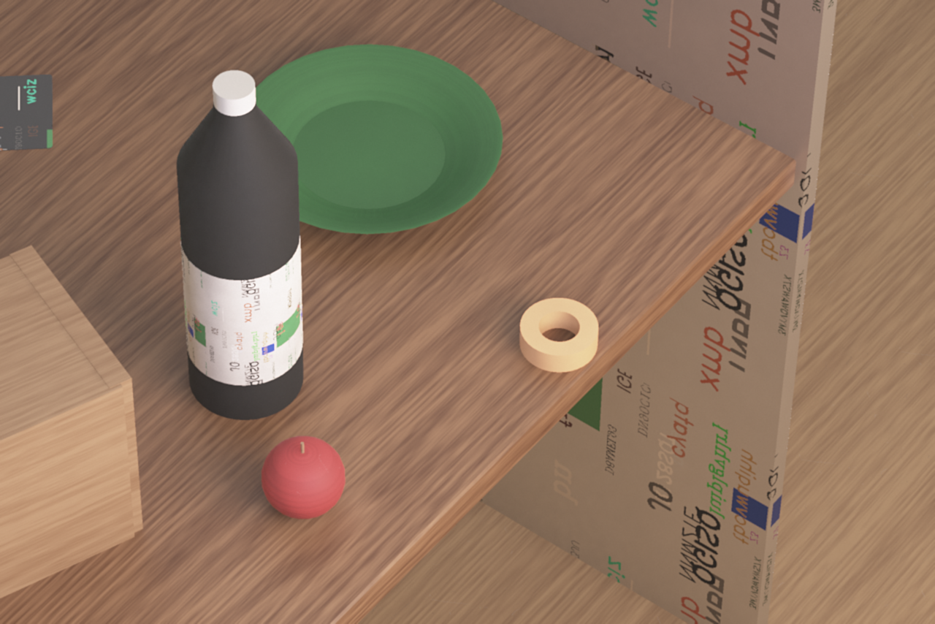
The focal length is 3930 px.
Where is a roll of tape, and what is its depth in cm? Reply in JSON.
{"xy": [554, 351], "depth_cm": 301.1}
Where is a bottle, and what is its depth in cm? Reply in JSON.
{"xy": [241, 257], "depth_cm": 285.3}
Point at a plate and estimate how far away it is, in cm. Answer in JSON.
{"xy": [382, 136], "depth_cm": 318.9}
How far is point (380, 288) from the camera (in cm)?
308.0
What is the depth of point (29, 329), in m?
2.819
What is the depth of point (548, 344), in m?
3.016
